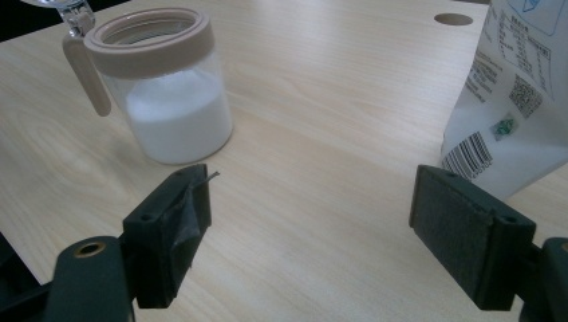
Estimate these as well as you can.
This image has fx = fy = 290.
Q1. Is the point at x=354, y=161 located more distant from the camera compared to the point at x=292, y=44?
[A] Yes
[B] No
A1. B

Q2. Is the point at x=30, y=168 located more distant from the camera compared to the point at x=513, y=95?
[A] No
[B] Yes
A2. B

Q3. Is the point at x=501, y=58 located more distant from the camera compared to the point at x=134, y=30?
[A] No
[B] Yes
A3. A

